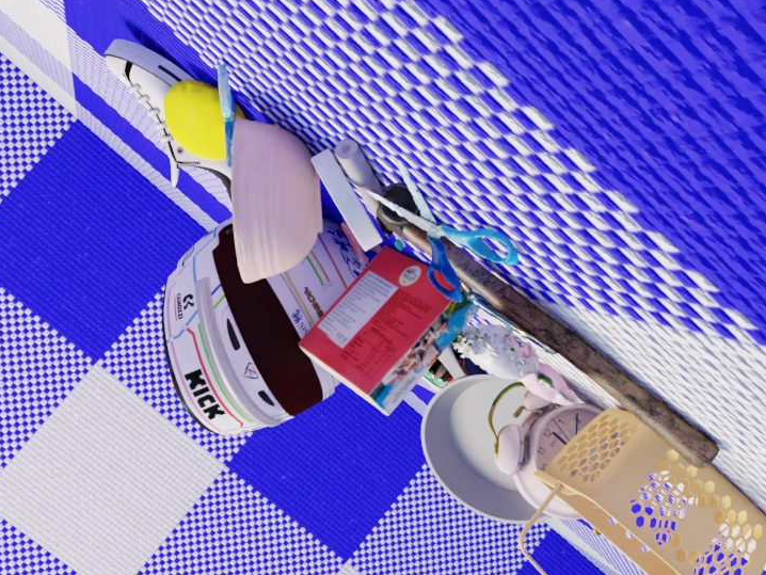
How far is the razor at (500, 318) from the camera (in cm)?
87.9
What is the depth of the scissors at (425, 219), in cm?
73.5
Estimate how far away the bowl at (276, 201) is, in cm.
90.6
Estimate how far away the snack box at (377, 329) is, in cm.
98.4
